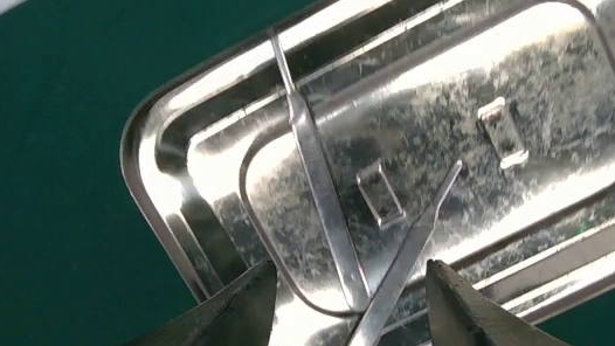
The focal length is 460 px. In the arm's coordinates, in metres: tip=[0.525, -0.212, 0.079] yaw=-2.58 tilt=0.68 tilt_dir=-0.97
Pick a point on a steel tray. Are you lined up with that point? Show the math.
Steel tray: at (545, 48)
Spot straight below the gripper: (360, 223)
Error right in the image ≈ 0.078 m
Error up in the image ≈ 0.077 m
Image right, in the arm's axes = (cos(yaw), sin(yaw)) = (cos(-2.58), sin(-2.58)) = (-0.846, -0.533)
Image up, in the arm's axes = (-sin(yaw), cos(yaw)) = (0.533, -0.846)
Move = error right × image right + error up × image up = 0.078 × (-0.846, -0.533) + 0.077 × (0.533, -0.846) = (-0.025, -0.107) m
Goal = tip + move = (0.525, -0.212) + (-0.025, -0.107) = (0.500, -0.319) m
Length of the move = √((-0.025)² + (-0.107)²) = 0.110 m
Lined up (within 0.02 m)? 0.110 ≥ 0.02, so no
